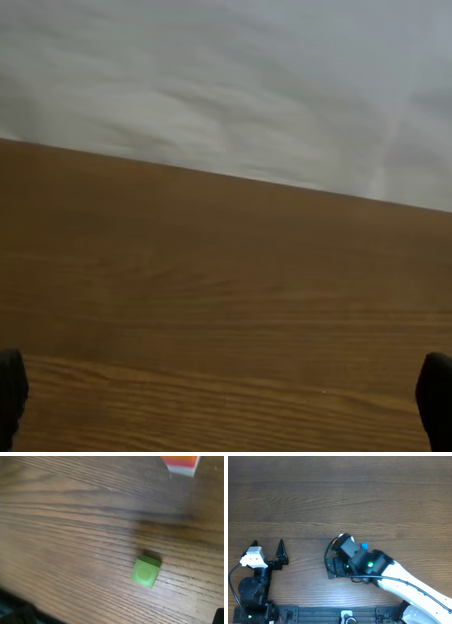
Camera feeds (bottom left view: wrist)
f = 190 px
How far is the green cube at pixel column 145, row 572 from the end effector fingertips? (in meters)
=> 0.103
